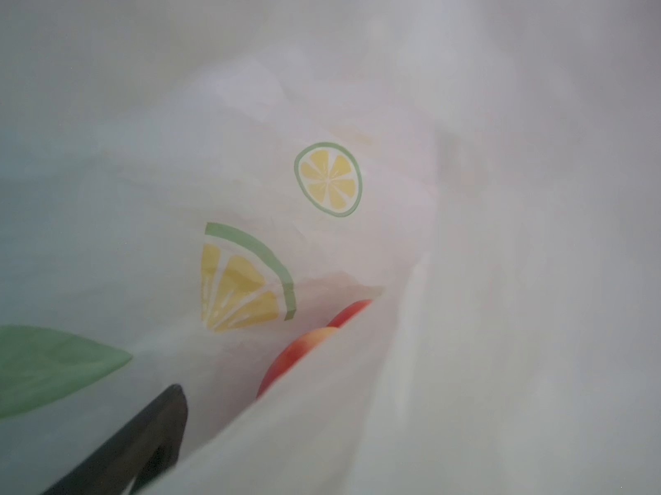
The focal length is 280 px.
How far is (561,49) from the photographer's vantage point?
0.379m

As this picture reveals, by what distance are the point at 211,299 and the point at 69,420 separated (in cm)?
7.6

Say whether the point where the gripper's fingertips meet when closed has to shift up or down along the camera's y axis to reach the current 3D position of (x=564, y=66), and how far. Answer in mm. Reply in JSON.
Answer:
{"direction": "up", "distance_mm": 278}

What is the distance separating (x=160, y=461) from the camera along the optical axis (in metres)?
0.081

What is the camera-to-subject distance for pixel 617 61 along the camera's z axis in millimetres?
349

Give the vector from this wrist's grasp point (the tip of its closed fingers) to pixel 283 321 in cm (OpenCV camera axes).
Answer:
(-2.8, -0.4, 9.2)

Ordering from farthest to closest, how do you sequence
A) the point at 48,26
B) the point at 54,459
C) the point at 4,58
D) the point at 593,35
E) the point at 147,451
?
the point at 593,35 → the point at 48,26 → the point at 4,58 → the point at 54,459 → the point at 147,451

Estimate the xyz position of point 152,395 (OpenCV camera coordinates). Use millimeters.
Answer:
(-88, 68, 135)

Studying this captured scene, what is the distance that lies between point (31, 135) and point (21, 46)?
7.2cm

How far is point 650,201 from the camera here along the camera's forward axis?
365 millimetres

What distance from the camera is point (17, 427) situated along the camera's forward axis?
107mm

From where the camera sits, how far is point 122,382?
0.426 feet

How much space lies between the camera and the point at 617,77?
0.353 m

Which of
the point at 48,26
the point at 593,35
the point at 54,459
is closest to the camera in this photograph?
the point at 54,459

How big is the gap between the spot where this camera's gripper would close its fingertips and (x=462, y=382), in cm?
20.5

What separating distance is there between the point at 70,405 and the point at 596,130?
57.1 centimetres

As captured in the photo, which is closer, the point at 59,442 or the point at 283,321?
the point at 59,442

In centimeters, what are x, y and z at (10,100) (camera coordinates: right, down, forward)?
(-18.1, -7.8, 15.0)

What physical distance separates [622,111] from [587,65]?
6.9 centimetres

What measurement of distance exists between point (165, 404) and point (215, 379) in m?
0.076

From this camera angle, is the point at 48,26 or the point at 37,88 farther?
the point at 48,26

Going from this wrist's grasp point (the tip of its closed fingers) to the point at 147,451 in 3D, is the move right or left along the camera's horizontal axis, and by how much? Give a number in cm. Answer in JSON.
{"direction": "left", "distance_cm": 4.5}

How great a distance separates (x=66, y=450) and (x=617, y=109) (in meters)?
0.582

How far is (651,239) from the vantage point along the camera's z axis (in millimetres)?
372

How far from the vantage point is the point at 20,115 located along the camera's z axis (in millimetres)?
149

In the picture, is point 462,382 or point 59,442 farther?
point 462,382

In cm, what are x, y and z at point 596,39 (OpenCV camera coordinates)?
(33.1, -24.3, 35.5)
